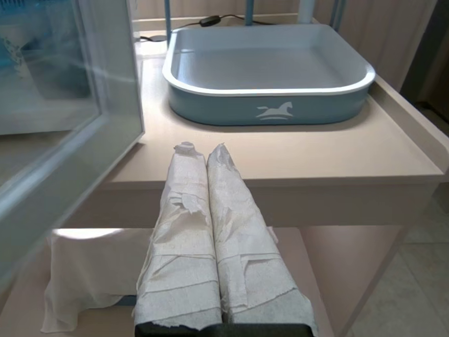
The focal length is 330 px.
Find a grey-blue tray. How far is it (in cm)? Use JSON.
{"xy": [267, 72], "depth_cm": 68.5}
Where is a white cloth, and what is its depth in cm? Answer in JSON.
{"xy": [88, 271], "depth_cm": 75.0}
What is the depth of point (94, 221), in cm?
49.9
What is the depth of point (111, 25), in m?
0.390
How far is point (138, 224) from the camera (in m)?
0.502
